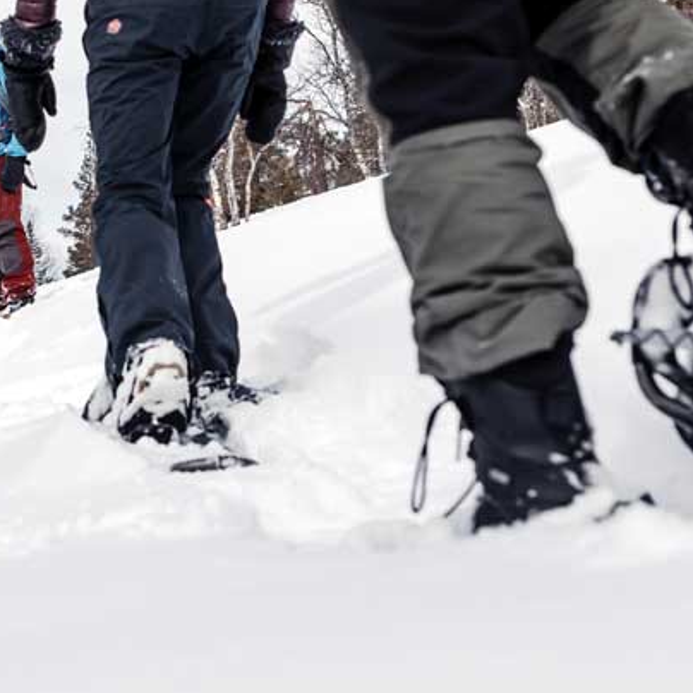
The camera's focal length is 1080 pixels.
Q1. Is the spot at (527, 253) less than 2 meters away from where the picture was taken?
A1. yes

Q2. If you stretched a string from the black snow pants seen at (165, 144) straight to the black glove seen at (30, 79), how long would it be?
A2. ~0.42 meters

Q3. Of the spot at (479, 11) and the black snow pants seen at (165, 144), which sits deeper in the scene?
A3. the black snow pants seen at (165, 144)

